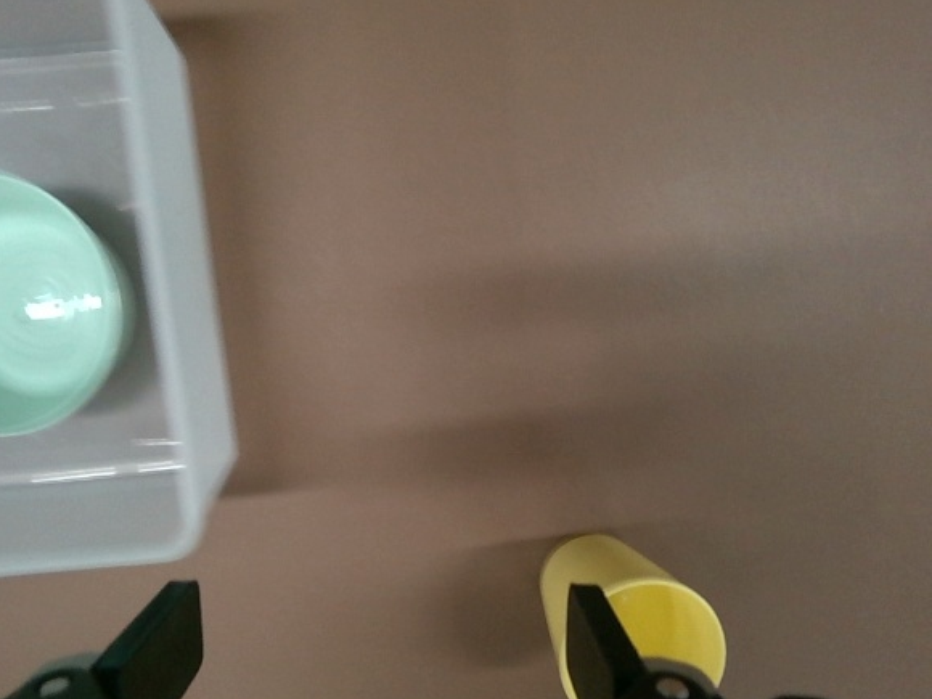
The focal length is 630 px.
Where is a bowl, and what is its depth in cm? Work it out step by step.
Pixel: (16, 294)
Edges: (18, 179), (18, 434)
Apparent span = 434 - 179 = 255 px
Physical span ≈ 12.2 cm
Distance from the camera = focal length * physical span / apparent span = 630 * 12.2 / 255 = 30.1 cm
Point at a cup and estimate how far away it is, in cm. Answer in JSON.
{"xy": [672, 627], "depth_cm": 31.8}
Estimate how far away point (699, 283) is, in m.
0.339
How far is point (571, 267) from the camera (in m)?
0.335
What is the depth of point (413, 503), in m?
0.352
